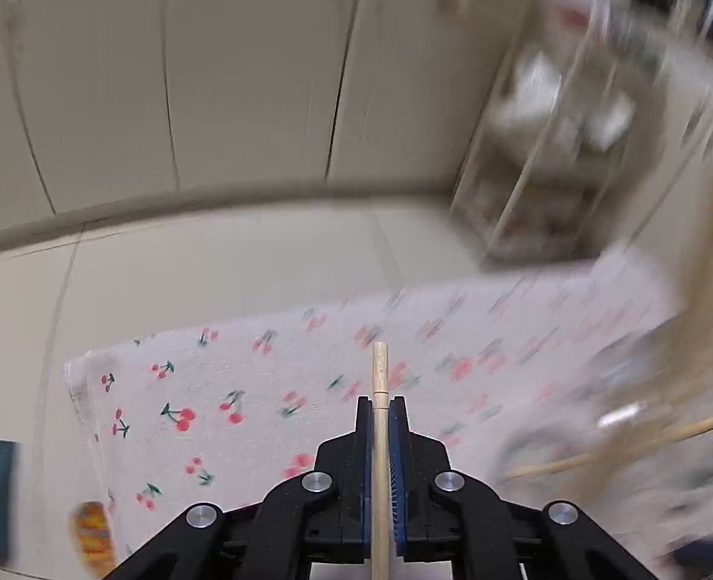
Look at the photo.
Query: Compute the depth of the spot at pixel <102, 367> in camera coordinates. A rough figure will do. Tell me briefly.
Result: 19cm or so.
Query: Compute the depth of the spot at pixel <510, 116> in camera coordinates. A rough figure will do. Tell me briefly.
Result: 67cm or so.
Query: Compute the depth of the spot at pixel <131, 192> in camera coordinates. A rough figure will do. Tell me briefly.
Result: 78cm or so.
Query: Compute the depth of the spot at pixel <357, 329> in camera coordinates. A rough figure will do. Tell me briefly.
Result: 23cm or so.
